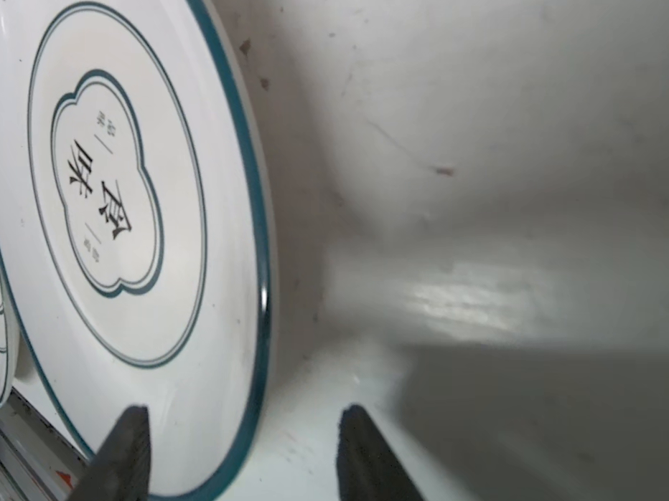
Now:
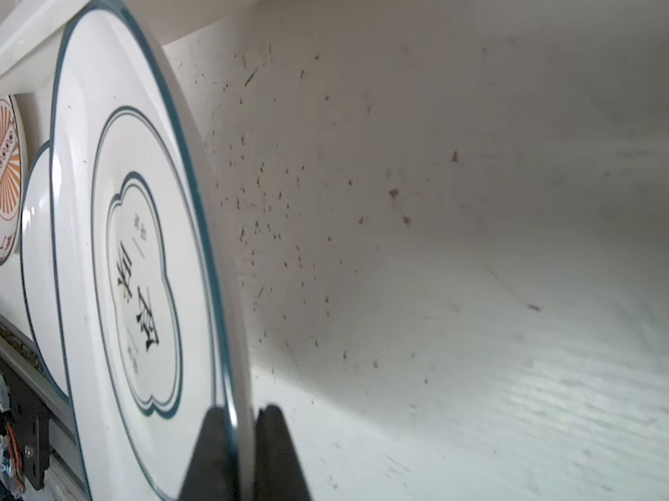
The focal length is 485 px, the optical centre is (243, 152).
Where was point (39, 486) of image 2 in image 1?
out of view
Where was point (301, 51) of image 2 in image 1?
out of view
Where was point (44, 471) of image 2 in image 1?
out of view
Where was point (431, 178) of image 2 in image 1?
[283, 7]
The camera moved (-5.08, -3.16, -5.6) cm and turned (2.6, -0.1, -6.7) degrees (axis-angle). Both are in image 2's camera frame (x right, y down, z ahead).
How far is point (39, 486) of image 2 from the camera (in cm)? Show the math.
In image 1: out of view, so can't triangulate
Depth ~ 42.3 cm
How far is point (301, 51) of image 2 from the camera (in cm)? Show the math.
In image 1: out of view, so can't triangulate
Depth ~ 20.2 cm
